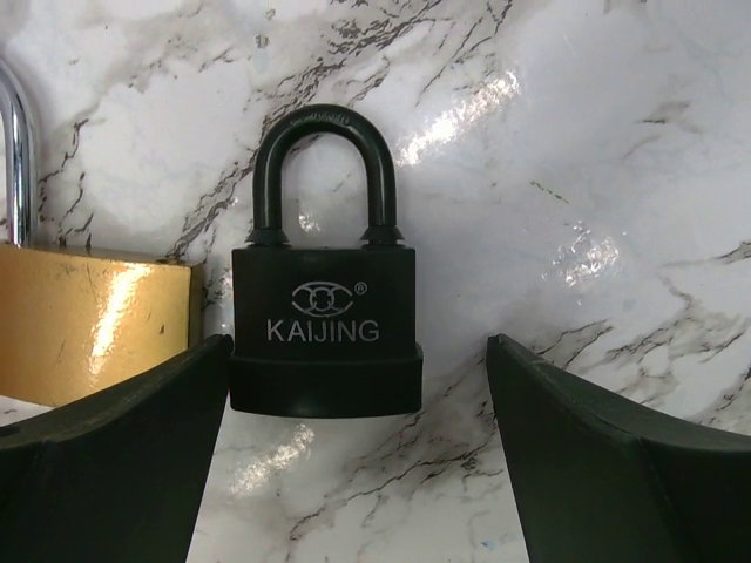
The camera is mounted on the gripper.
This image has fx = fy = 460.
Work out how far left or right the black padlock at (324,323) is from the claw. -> 0.009 m to the left
